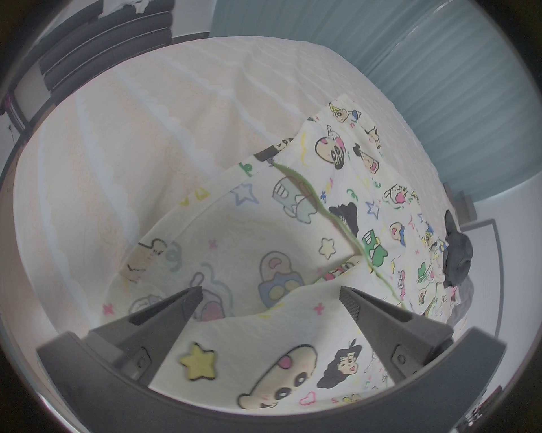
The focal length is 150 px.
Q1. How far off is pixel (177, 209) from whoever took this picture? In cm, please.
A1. ~9.2 cm.

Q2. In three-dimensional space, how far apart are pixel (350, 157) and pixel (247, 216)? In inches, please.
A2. ~6.8 in.

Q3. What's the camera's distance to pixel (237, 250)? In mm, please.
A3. ~104 mm.

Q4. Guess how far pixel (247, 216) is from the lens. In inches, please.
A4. ~4.3 in.

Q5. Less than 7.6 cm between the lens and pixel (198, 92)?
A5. Nope.

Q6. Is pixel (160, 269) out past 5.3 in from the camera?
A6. Nope.

